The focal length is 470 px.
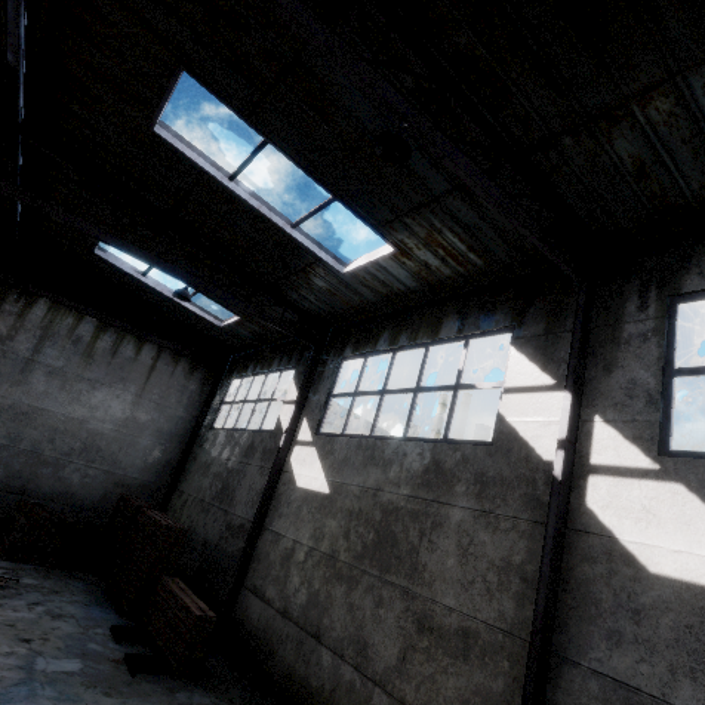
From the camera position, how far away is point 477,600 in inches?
247

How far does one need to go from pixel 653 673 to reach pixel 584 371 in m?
3.41

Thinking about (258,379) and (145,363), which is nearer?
(145,363)

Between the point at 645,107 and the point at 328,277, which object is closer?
the point at 645,107

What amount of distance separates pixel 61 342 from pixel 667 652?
60.7ft

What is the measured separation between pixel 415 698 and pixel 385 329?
6933mm

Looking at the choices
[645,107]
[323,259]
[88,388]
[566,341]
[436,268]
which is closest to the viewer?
[645,107]

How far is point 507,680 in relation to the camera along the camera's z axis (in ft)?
18.2

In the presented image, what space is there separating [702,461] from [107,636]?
10786 millimetres

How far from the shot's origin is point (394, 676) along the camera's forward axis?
272 inches

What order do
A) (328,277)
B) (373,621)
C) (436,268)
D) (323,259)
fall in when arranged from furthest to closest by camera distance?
1. (328,277)
2. (323,259)
3. (436,268)
4. (373,621)

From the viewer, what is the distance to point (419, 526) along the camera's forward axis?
302 inches

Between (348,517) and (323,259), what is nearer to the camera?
(348,517)

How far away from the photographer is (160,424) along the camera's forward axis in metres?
18.7

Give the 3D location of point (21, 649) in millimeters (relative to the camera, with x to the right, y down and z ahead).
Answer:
(-5291, 4790, 8450)

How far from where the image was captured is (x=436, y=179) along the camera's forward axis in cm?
694

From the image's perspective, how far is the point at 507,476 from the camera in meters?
6.66

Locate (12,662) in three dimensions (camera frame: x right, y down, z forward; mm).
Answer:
(-5083, 4682, 7926)

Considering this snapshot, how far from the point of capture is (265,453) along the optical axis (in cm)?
1352

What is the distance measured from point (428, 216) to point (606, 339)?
342cm

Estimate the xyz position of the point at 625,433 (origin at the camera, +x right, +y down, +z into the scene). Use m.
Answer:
(3.33, 0.98, 5.49)

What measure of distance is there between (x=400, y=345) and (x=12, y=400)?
13.4 metres

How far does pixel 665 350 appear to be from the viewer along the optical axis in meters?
5.52
